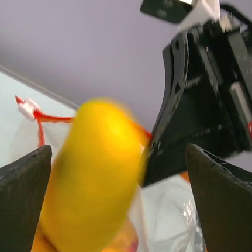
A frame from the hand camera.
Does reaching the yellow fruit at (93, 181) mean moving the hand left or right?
left
